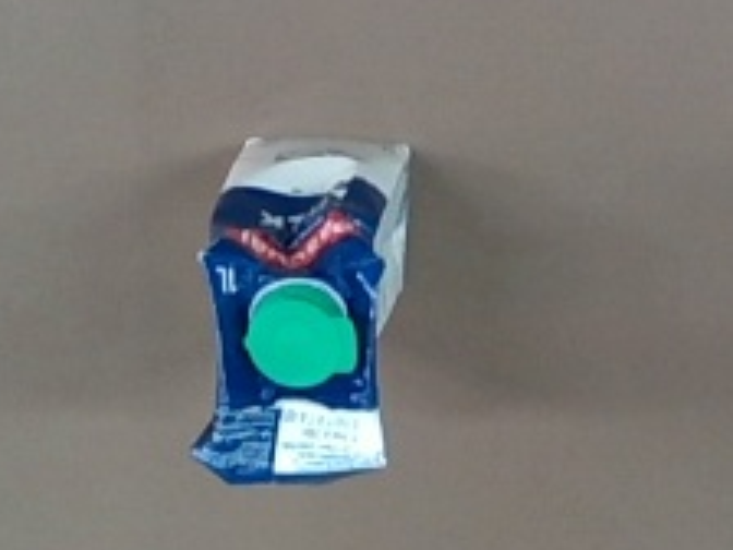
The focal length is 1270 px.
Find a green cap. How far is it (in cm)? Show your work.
Location: (302, 335)
Edge pixels: (277, 282), (319, 382)
Span in pixels = √((319 − 277)² + (382 − 282)²) = 108 px
Actual span ≈ 3.4 cm
Distance = focal length × actual span ÷ span in pixels = 1270 × 3.4 ÷ 108 = 40.0 cm
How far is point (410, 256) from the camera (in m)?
0.592
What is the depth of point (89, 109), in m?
0.573
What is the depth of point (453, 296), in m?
0.597
